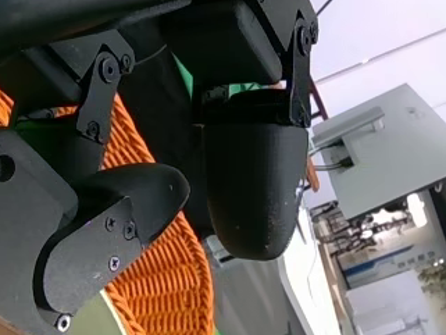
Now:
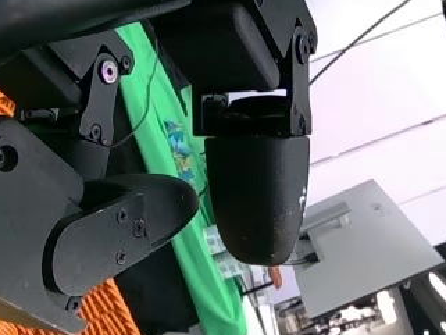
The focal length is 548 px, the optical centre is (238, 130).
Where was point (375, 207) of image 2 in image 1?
[410, 111]
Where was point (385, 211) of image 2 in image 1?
[420, 115]
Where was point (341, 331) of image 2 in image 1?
[372, 234]
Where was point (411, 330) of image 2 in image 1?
[442, 231]
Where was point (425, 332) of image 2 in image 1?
out of view
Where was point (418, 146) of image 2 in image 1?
out of view
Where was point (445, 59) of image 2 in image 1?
out of view
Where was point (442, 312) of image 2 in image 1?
out of view
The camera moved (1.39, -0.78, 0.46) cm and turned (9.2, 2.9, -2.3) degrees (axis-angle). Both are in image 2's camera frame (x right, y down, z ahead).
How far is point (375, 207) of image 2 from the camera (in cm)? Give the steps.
Same point in image 1: (410, 111)
Lens distortion: small
With the camera's turn undone = (410, 111) rotated by (-9.2, -2.9, 2.3) degrees = (380, 205)
Parallax in x = 380 - 375 = 5 px, too small to triangulate
Estimated depth: about 159.2 cm
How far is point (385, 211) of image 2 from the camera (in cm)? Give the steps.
Same point in image 1: (420, 115)
Lens distortion: small
With the camera's turn undone = (420, 115) rotated by (-9.2, -2.9, 2.3) degrees = (390, 210)
Parallax in x = 390 - 385 = 5 px, too small to triangulate
Estimated depth: about 155.5 cm
